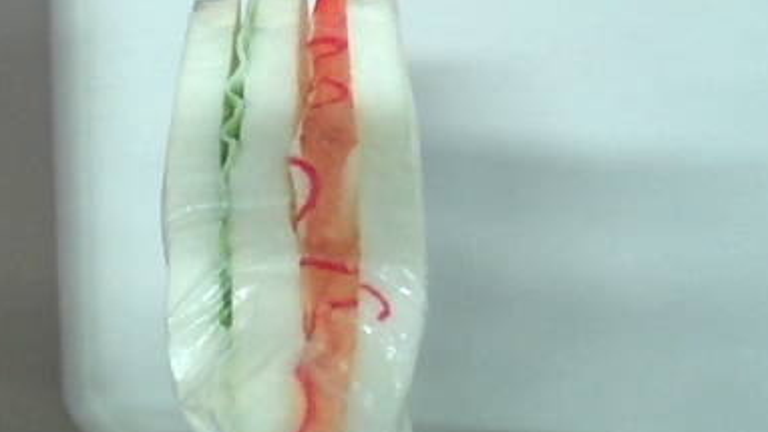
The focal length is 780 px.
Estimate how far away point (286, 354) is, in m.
0.12
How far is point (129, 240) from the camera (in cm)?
33.9
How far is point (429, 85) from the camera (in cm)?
32.0
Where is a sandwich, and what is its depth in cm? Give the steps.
Pixel: (292, 294)
Opposite edges: (165, 313), (425, 304)
Size in pixels = sqrt((425 - 165)^2 + (313 - 304)^2) = 260 px
Physical size ≈ 4.3 cm
Distance from the camera = focal length * physical size / size in pixels = 780 * 4.3 / 260 = 12.9 cm
